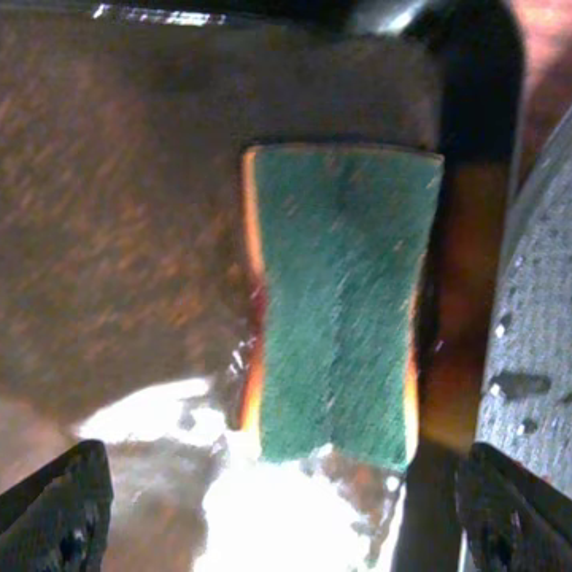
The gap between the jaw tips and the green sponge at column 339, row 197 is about 3 in.
